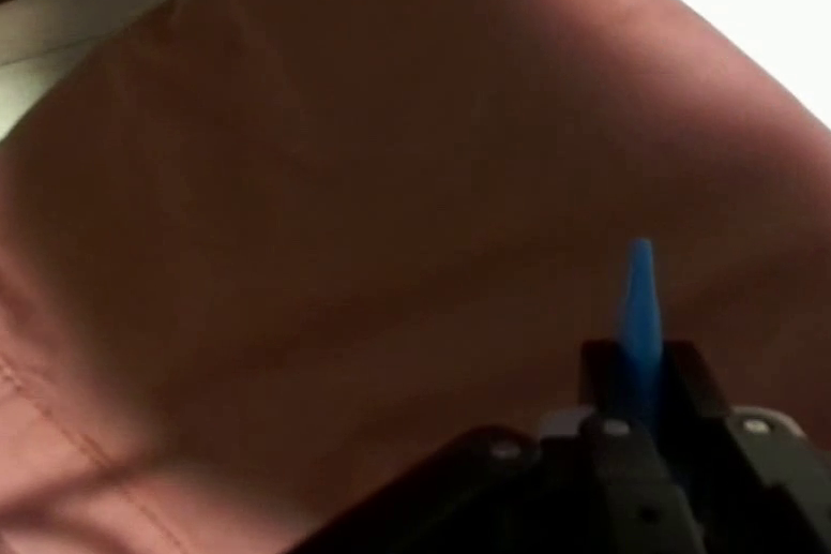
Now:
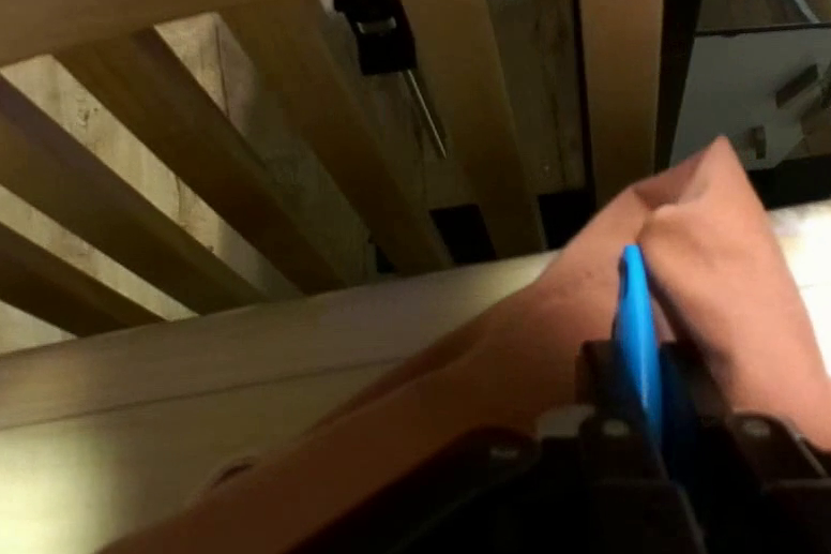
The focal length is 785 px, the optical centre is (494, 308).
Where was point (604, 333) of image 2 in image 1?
moved
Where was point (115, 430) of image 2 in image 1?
[58, 68]
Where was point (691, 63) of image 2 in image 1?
out of view
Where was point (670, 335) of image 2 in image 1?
moved
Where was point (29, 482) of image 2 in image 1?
out of view
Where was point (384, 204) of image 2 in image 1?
out of view
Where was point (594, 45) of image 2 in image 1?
out of view
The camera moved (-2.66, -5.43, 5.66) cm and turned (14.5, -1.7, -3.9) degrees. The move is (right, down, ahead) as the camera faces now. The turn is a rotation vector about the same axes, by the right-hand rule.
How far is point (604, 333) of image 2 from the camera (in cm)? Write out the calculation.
Same point in image 1: it moved, so can't triangulate
Depth: about 17.8 cm
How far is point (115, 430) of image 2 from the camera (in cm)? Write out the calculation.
Same point in image 1: (58, 68)
Lens distortion: small
With the camera's turn undone = (58, 68) rotated by (-14.5, 1.7, 3.9) degrees = (117, 249)
Parallax in y = 249 - 430 = -181 px
Pixels from centre = 249 - 308 = -59 px
Depth = (focal length * move down - pixels from centre * move ahead) / parallax = (785 * (-5.43) - (-59) * 5.66) / (-181) = (-4262.55 - (-333.94)) / (-181) = -3928.61 / (-181) = 21.7 cm
